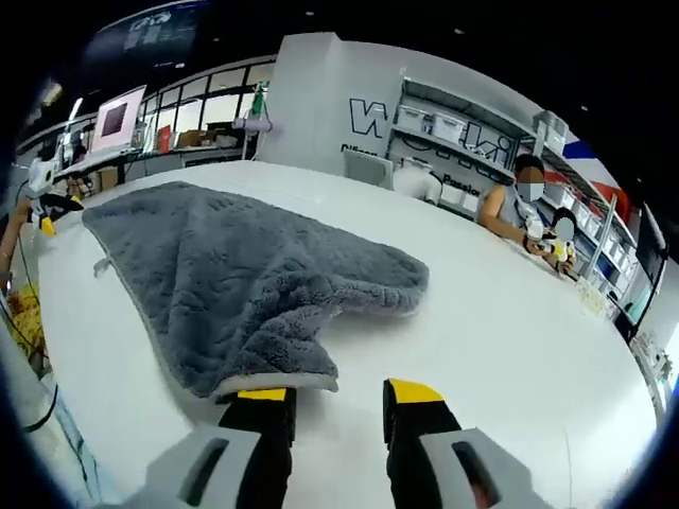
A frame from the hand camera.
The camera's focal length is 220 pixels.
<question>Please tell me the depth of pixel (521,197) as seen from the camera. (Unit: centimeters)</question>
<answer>99.6 centimeters.</answer>
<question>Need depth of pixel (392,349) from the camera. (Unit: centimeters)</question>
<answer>18.1 centimeters.</answer>
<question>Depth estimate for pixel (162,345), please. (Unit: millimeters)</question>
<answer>114 millimeters.</answer>
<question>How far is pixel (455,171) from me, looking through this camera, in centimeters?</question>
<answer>222.0 centimeters.</answer>
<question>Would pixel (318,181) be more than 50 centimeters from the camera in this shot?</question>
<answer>Yes.</answer>
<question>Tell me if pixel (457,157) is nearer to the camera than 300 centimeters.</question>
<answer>Yes.</answer>
